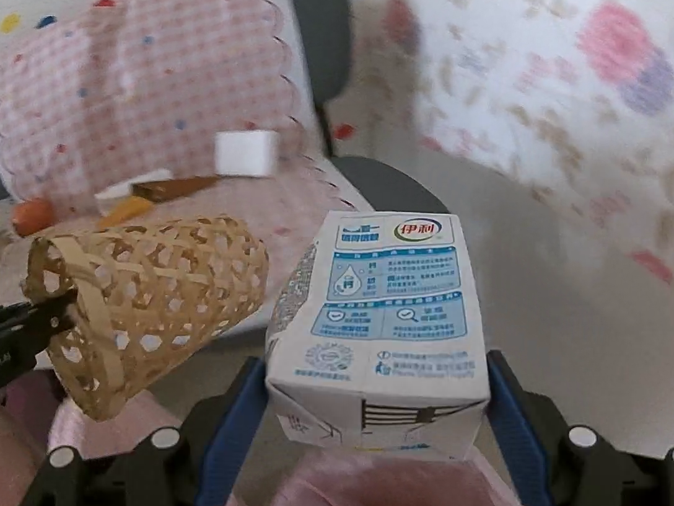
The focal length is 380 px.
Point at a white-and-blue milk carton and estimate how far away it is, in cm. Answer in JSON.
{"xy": [385, 322], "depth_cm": 11.9}
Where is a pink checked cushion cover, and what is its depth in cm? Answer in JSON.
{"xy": [148, 60], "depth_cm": 46.1}
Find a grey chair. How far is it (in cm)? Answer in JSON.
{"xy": [322, 29], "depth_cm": 53.5}
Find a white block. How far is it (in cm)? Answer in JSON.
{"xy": [246, 152], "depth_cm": 53.3}
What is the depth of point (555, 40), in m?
0.42
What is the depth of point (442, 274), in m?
0.14
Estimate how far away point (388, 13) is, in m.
0.71
